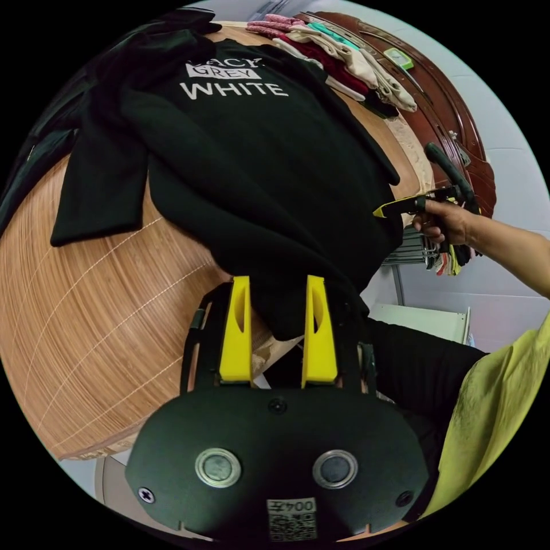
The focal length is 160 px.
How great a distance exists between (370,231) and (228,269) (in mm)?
310

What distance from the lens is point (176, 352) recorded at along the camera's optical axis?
18.0 centimetres

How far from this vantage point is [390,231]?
1.223 ft

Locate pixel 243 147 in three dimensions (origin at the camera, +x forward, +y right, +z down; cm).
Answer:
(19.3, -5.0, -20.0)

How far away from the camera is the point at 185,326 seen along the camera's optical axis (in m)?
0.188

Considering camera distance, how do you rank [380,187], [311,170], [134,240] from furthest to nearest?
[380,187], [311,170], [134,240]

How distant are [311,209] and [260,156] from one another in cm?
12.1

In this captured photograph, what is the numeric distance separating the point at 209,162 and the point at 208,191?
1.51 inches

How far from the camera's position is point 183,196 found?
0.559 ft

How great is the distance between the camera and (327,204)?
0.872 ft

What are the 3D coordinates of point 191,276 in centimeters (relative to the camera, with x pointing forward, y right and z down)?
(19.4, -11.1, -0.5)

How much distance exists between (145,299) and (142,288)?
0.046ft

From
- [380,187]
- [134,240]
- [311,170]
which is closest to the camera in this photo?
[134,240]

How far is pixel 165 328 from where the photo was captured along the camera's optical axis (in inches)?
6.92

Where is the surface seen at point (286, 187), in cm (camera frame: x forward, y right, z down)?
(23.1, 1.5, -14.6)

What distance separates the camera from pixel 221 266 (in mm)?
208

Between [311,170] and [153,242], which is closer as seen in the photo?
[153,242]

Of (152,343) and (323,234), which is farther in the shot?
(323,234)

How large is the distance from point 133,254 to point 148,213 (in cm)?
5.8

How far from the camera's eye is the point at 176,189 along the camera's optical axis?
0.552 ft

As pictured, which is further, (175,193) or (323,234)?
(323,234)

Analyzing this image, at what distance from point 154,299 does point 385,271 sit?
1845 mm

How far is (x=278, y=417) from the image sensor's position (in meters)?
0.042
